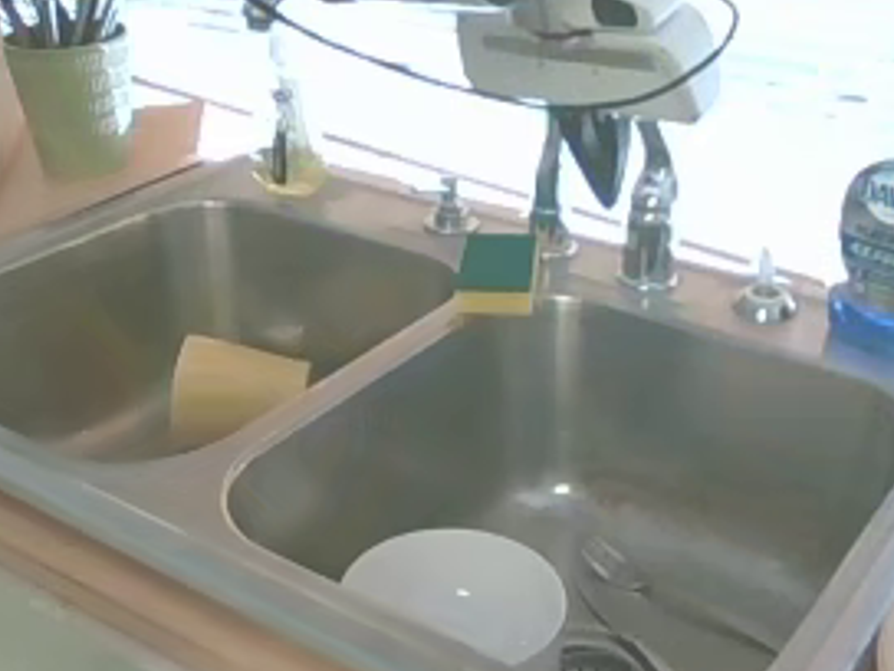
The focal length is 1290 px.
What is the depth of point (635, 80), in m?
0.851
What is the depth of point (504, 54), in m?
0.911
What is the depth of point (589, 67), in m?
0.869
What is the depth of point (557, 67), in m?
0.888
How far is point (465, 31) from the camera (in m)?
0.920
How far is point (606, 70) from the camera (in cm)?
86.2
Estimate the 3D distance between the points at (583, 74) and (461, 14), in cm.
10.3
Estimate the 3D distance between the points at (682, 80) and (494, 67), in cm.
16.0
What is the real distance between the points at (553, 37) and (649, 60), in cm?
6.7
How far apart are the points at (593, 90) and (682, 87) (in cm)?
7.6
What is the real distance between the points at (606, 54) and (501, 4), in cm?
13.5
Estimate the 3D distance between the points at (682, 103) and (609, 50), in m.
0.061
